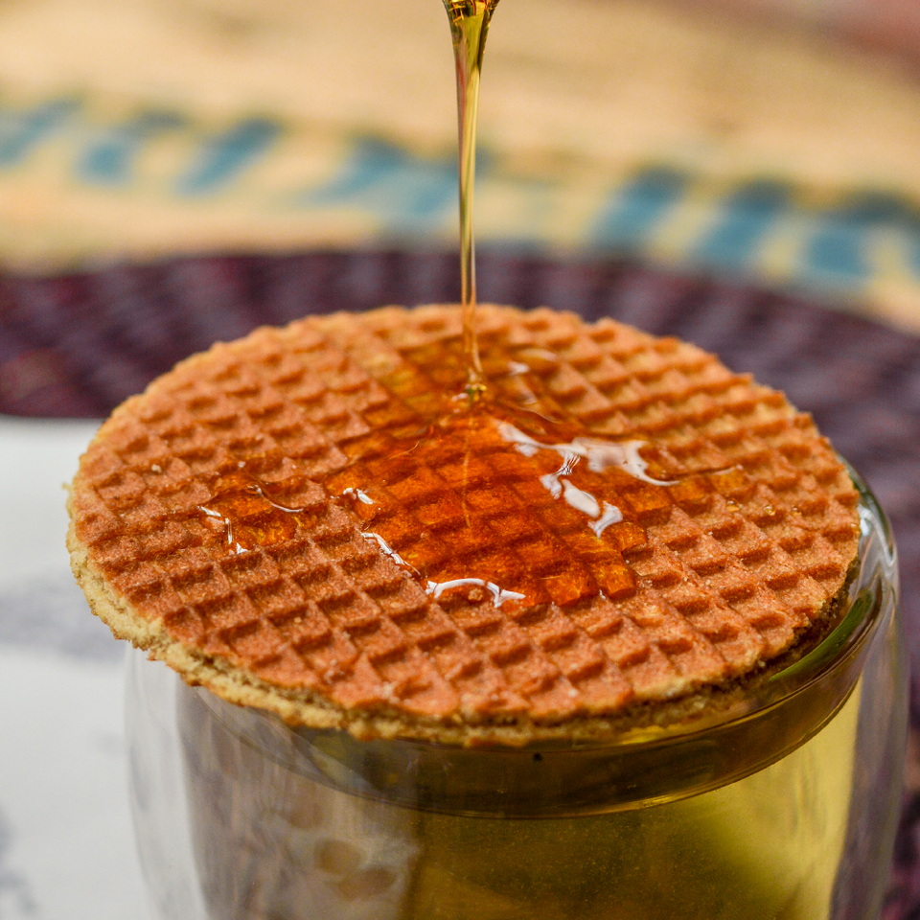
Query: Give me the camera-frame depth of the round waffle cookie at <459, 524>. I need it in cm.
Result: It's about 22.0 cm away.
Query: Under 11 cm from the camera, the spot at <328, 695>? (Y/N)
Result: N
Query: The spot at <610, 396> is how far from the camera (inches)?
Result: It's 9.8 in away.
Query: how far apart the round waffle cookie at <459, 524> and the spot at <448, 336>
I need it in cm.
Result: About 4.7 cm, straight-line.
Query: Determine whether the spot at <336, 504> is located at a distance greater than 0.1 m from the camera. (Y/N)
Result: Y
